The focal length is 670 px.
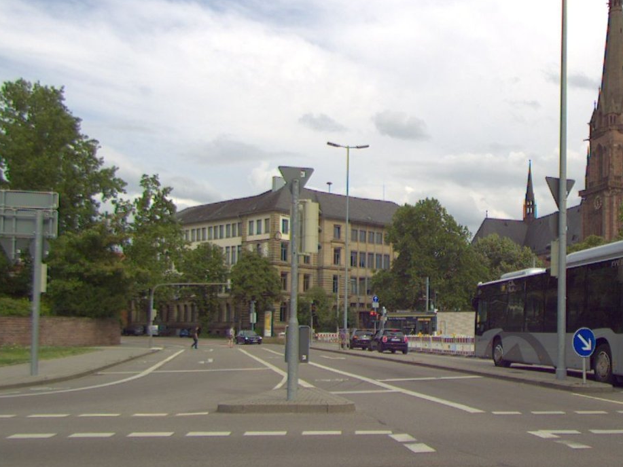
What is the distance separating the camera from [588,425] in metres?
7.98

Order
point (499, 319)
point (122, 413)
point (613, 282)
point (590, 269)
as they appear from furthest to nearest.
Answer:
point (499, 319)
point (590, 269)
point (613, 282)
point (122, 413)

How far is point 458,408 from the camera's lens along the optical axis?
953 centimetres

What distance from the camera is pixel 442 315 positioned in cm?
5085

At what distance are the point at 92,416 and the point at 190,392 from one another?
3760 mm

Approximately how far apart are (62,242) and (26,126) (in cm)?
1191

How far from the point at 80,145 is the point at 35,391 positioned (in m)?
51.6

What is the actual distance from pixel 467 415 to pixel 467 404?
1237 mm

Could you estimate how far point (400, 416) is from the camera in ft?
29.3

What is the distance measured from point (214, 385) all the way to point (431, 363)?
829 cm

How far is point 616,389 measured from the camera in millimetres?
11978

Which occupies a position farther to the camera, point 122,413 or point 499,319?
point 499,319

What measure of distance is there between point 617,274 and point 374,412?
893 cm

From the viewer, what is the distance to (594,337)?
15.0m

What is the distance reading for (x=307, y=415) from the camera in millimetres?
9136

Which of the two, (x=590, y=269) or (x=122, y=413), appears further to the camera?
(x=590, y=269)

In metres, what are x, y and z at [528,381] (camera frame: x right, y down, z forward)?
(4.72, 3.09, 13.93)

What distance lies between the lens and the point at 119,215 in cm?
6498

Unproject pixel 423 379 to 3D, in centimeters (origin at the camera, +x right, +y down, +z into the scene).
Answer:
(260, 326, 1517)

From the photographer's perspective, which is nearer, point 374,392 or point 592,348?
point 374,392

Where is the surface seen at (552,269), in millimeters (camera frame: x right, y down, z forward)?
(5647, 796, 15065)

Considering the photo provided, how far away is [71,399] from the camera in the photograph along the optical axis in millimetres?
11961

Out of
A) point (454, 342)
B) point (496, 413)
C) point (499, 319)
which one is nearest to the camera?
point (496, 413)
